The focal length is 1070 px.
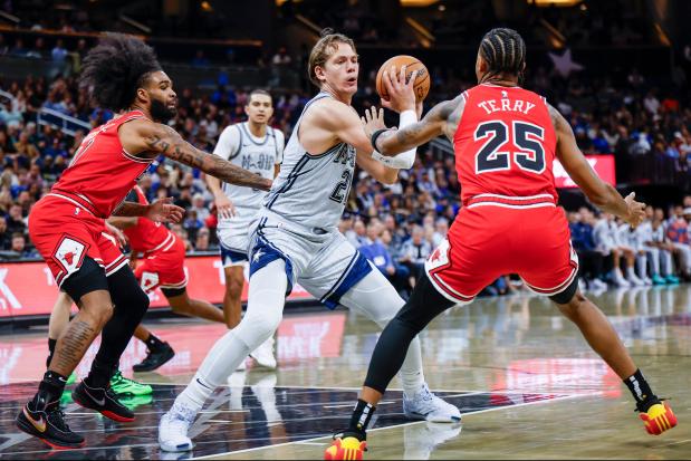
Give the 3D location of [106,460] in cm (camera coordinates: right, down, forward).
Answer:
(-123, 118, 551)

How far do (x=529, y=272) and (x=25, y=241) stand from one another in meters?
12.1

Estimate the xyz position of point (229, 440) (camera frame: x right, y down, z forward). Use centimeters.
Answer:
(-65, 118, 602)

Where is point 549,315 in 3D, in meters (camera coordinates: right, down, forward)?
(2.84, 1.18, 14.94)

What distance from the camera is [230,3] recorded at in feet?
112

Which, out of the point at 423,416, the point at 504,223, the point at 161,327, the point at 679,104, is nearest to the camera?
the point at 504,223

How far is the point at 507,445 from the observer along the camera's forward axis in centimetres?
559

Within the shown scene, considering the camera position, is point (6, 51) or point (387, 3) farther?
point (387, 3)

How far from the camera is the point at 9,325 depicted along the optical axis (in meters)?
14.2

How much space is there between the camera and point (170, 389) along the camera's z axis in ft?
27.4

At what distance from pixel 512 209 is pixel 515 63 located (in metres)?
0.84

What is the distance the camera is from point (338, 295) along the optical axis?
6605 millimetres

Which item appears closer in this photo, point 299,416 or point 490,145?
point 490,145

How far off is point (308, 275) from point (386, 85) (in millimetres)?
1263

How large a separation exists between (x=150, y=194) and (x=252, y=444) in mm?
13342

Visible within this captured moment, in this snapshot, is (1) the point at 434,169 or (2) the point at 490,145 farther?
(1) the point at 434,169

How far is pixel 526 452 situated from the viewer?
211 inches

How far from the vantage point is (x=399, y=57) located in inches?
250

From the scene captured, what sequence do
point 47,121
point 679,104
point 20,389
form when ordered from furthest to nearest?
1. point 679,104
2. point 47,121
3. point 20,389

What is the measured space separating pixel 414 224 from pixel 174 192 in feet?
15.0

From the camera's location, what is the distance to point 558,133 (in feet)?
18.8

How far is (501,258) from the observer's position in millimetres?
5438

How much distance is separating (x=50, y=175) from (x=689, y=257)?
47.8 ft
